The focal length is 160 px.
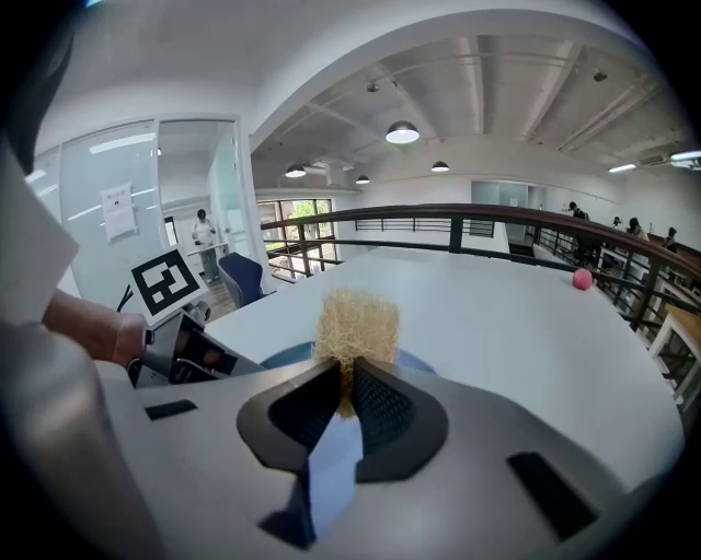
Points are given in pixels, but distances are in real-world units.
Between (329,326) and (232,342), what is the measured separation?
307mm

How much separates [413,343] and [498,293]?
0.325 metres

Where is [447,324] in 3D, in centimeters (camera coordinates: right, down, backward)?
(19.5, 9.3, -29.6)

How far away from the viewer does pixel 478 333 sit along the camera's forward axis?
25.8cm

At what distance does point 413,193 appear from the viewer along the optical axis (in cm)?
576.0

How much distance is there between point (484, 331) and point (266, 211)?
6.320m

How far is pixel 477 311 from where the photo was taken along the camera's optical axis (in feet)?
1.039

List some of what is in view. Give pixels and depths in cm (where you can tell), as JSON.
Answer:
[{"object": "sponge", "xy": [357, 325], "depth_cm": 11.0}, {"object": "plate", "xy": [287, 354]}]

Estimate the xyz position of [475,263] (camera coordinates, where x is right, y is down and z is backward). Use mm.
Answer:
(516, -60, -579)

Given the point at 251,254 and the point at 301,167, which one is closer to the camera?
the point at 251,254

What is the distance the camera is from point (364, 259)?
72.5 cm

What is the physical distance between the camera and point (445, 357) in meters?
0.227

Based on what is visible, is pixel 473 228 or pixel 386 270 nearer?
pixel 386 270

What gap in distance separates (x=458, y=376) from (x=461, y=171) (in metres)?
6.890

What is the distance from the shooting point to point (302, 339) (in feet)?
0.977

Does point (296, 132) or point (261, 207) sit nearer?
point (296, 132)

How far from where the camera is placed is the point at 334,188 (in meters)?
5.945

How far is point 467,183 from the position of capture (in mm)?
4608
